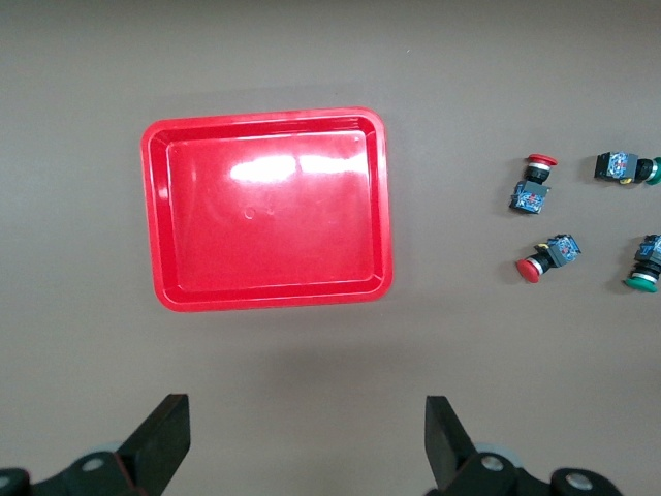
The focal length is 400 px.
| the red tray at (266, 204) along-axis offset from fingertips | 42 centimetres |
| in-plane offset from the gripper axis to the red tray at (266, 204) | left 9 centimetres and up 10 centimetres |
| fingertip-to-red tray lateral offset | left 9 centimetres |
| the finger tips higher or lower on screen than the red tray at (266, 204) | lower |
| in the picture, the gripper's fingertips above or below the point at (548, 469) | above |
